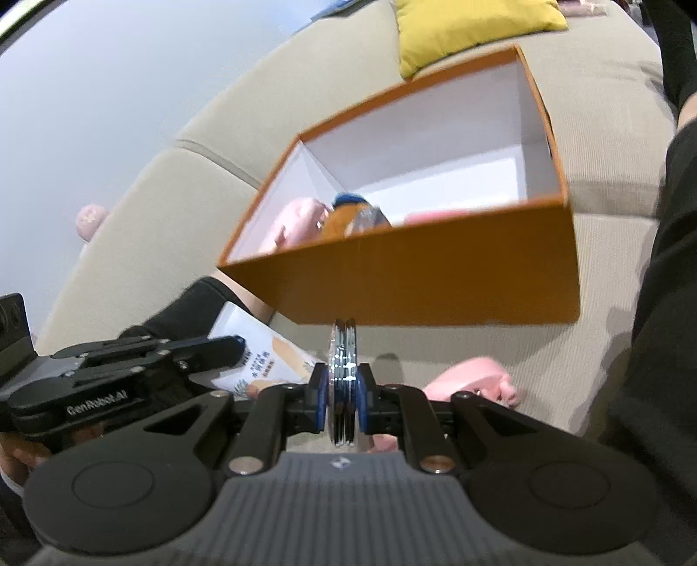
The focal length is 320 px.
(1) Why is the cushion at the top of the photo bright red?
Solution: The cushion at the top is actually yellow, not red.
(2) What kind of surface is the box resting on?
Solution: It is resting on a beige, fabric-covered sofa.
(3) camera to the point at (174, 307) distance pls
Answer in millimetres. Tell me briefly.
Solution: Close to 355 millimetres.
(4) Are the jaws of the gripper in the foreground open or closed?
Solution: The foreground gripper's jaws are closed, with their tips together.
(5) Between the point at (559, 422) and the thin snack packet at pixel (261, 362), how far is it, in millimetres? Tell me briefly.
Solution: Roughly 194 millimetres in a straight line.
